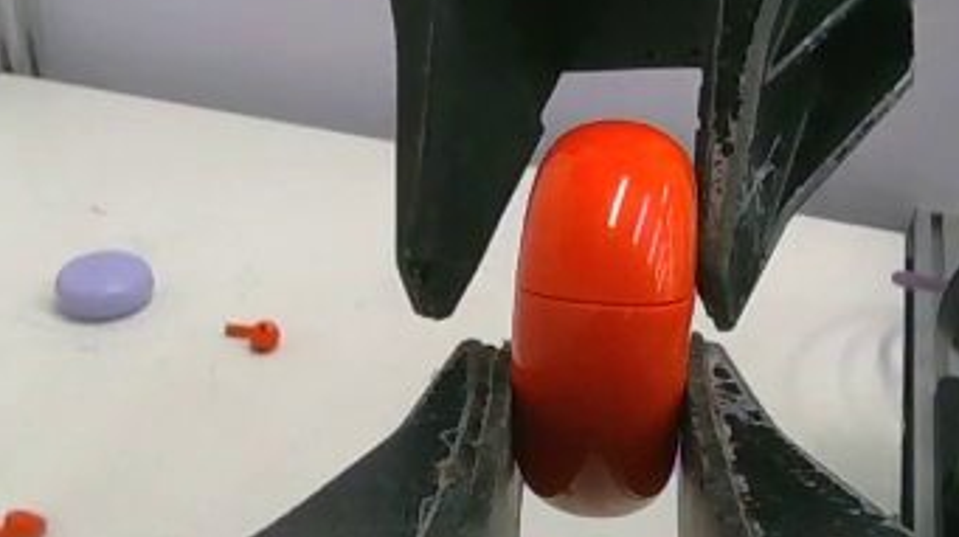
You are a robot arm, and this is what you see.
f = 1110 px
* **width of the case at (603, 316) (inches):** 0.8
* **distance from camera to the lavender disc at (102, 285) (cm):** 58.8
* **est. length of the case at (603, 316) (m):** 0.045
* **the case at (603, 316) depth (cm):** 11.7
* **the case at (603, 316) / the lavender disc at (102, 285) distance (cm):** 54.2
